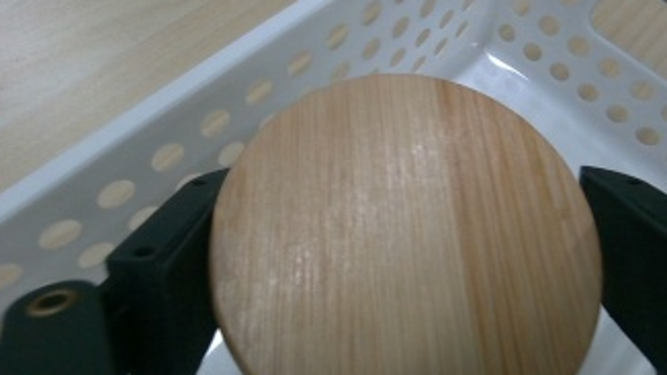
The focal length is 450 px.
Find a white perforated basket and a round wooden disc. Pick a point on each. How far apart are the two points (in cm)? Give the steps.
White perforated basket: at (461, 9), depth ~ 17.6 cm
Round wooden disc: at (406, 259), depth ~ 6.4 cm
Gap in the image plane ~ 8.0 cm
Depth gap = 17.6 - 6.4 = 11.2 cm
Distance = sqrt(gap in the image plane**2 + depth gap**2) = sqrt(8.0**2 + 11.2**2) = 13.8 cm
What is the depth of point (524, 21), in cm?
18.0
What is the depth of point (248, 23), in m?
0.21
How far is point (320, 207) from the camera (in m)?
0.07
